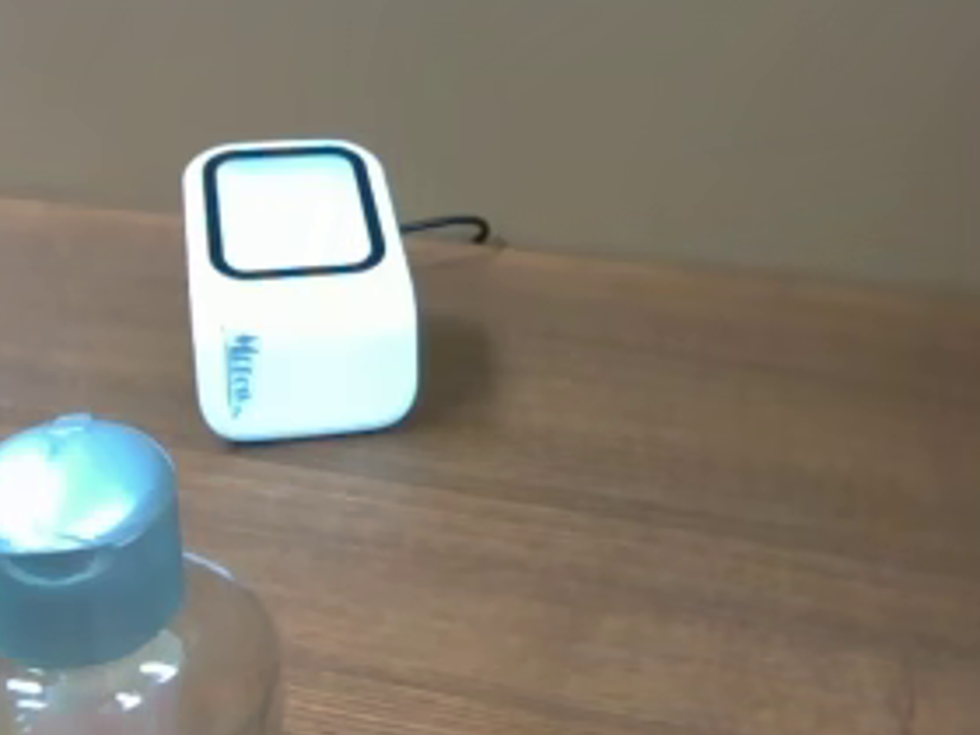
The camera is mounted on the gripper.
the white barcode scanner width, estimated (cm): 9
